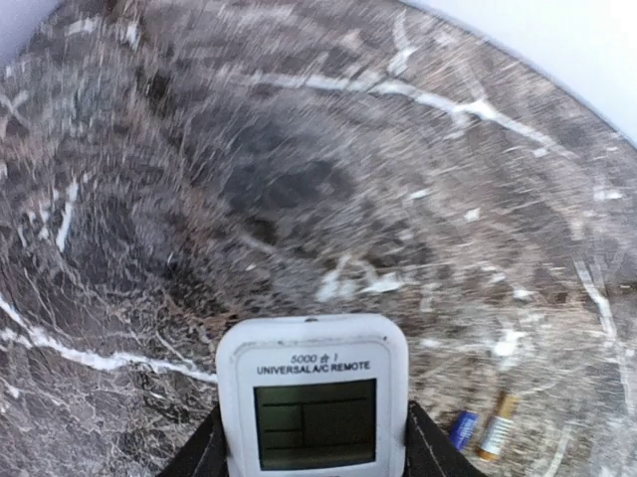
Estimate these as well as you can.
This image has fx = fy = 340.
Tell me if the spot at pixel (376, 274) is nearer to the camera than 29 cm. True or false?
True.

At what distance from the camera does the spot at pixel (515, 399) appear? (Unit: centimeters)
17

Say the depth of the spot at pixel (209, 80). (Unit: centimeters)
18

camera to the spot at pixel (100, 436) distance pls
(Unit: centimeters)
13

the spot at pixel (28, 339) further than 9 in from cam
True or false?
False.

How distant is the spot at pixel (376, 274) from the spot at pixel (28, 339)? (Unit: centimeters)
19

